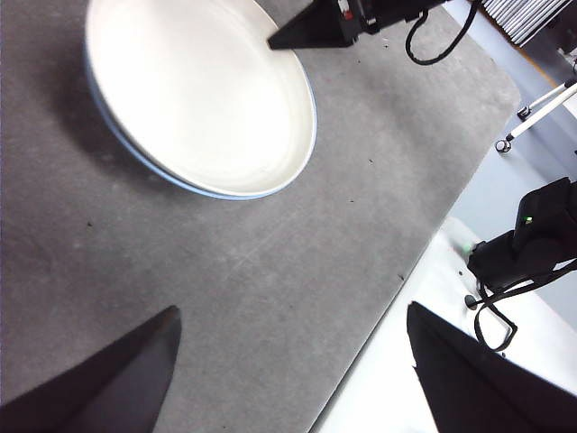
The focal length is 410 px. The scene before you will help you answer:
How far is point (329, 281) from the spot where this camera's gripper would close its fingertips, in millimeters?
310

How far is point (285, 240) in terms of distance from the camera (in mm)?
425

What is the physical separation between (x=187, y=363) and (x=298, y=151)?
0.724 ft

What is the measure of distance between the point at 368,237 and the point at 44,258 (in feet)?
1.06

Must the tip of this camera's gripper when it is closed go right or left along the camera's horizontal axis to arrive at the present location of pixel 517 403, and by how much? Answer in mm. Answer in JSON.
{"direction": "right", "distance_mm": 37}

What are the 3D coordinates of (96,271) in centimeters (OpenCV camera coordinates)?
(-15.7, 4.3, 32.6)

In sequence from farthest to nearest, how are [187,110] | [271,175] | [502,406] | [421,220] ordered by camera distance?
[421,220] → [271,175] → [187,110] → [502,406]

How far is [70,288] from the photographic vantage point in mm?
313

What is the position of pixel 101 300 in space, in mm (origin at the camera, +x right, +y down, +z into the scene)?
(-150, 65, 319)

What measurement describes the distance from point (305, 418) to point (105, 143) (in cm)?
30.2

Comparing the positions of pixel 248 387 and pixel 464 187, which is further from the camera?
pixel 464 187

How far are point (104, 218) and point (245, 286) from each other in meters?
0.14

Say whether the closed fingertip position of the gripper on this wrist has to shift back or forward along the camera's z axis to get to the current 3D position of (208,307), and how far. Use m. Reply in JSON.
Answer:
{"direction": "forward", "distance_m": 0.234}

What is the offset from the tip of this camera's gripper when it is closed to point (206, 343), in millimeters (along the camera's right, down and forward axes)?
(-75, 76, 220)

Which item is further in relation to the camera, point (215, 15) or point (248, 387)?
point (215, 15)

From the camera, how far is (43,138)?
354 mm

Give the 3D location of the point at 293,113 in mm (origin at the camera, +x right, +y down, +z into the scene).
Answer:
(-2, -108, 425)

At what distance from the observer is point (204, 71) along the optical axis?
0.38 meters

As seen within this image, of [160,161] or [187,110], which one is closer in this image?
[160,161]

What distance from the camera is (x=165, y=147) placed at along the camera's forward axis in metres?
0.34

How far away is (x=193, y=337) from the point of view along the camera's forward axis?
0.34 meters

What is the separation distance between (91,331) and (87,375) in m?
0.26

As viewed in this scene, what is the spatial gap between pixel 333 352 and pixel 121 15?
346mm

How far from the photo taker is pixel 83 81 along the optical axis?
1.293ft

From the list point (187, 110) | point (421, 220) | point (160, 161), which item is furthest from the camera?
point (421, 220)

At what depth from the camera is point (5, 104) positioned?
353 millimetres

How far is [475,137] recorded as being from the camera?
692 mm
